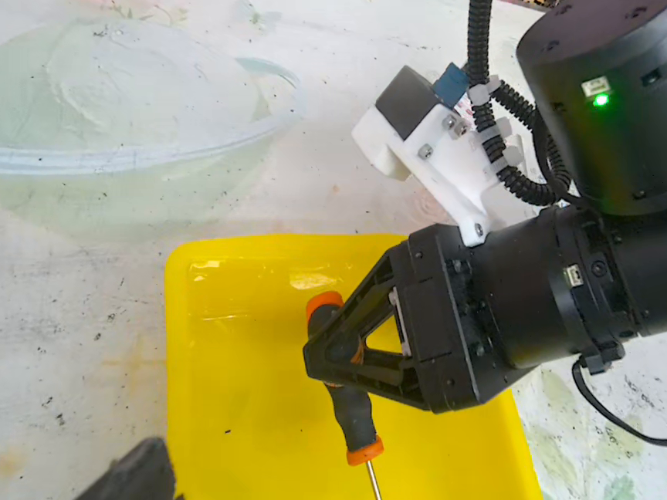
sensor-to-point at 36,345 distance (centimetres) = 31.9
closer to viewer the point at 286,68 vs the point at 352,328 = point at 352,328
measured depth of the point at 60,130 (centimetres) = 38.1
